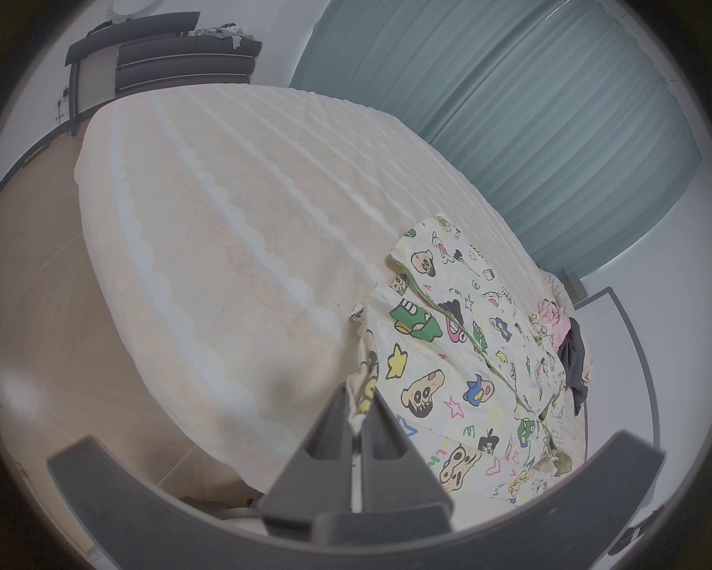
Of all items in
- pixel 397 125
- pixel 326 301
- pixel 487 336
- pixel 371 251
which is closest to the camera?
pixel 326 301

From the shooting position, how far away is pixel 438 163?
0.73 metres

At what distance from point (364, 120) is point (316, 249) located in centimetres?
66.7

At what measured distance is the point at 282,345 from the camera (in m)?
0.12

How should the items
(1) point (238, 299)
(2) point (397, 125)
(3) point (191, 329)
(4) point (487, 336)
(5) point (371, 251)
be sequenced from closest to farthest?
(3) point (191, 329), (1) point (238, 299), (5) point (371, 251), (4) point (487, 336), (2) point (397, 125)

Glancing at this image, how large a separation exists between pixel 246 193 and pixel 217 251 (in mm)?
72

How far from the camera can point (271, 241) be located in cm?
14.8

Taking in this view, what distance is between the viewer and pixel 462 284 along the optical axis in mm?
268

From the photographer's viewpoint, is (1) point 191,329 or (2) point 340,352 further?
(2) point 340,352

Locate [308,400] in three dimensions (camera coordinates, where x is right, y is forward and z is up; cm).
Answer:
(-2.8, 10.5, -7.0)

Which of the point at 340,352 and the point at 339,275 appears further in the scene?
the point at 339,275

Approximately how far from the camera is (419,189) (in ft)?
1.29

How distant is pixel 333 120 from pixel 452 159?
3.948 ft

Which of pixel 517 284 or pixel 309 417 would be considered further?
pixel 517 284

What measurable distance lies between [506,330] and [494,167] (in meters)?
1.41

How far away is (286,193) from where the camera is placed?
18.4 cm

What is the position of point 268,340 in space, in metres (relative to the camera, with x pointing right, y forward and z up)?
(-0.054, 0.112, -0.035)

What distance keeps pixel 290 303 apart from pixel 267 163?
0.18 meters

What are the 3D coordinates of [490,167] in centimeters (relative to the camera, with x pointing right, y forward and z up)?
(97.1, 106.7, 83.5)

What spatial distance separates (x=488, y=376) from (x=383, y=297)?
0.600ft

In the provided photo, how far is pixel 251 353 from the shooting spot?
104mm

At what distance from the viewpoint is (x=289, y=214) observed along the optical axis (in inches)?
6.78

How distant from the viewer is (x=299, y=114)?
0.33 metres
